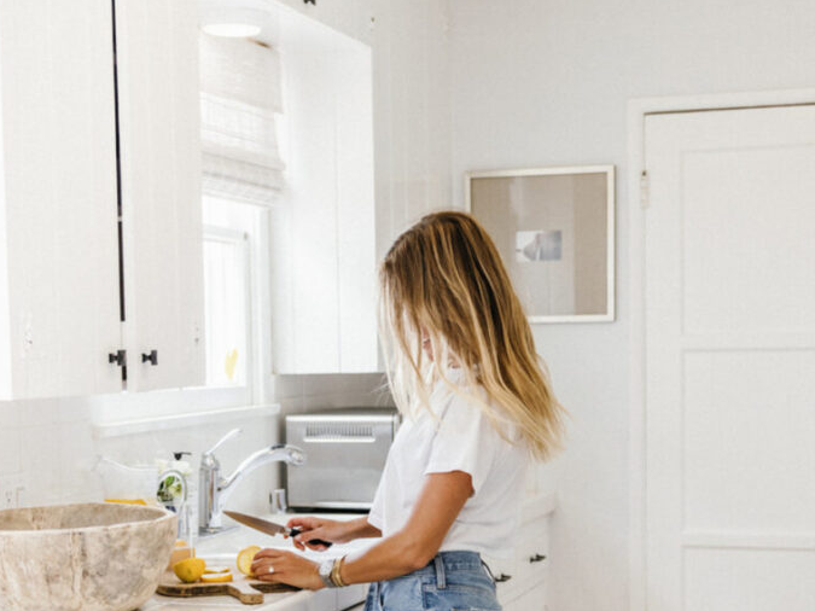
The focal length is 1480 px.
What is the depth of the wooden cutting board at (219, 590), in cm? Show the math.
Edges: (156, 590), (298, 590)
Real size ≈ 25.4 cm
Size in pixels = 298 − 156 = 142 px
Distance from the camera = focal length × real size ÷ size in pixels = 1480 × 25.4 ÷ 142 = 264.7 cm
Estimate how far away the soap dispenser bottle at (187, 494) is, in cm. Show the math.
Edges: (184, 452), (189, 547)
Real size ≈ 21.2 cm
Size in pixels = √((189 − 184)² + (547 − 452)²) = 95 px
Distance from the camera = focal length × real size ÷ size in pixels = 1480 × 21.2 ÷ 95 = 330.3 cm
